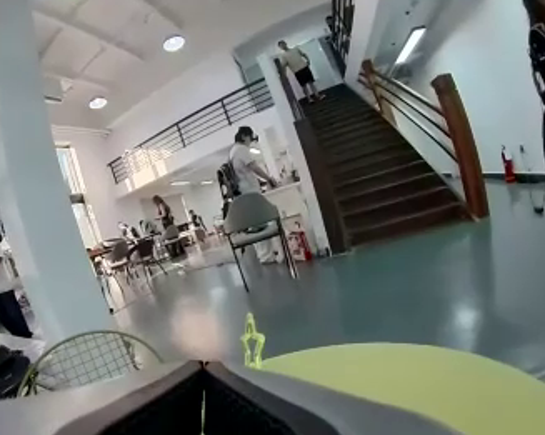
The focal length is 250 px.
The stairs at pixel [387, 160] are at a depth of 3.03m.
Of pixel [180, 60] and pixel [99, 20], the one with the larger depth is pixel [180, 60].
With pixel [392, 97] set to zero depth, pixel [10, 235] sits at -2.80m.
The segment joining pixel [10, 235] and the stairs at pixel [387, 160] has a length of 3.46m.
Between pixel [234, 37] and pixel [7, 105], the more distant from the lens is pixel [234, 37].
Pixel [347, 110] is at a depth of 4.49m.
